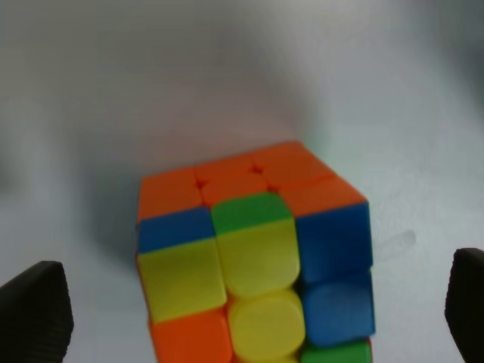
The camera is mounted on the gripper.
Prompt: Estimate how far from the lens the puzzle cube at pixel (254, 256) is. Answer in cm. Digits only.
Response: 10.8

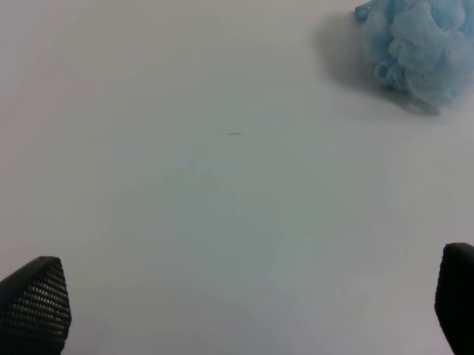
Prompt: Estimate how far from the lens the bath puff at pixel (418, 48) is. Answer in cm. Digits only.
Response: 42.0

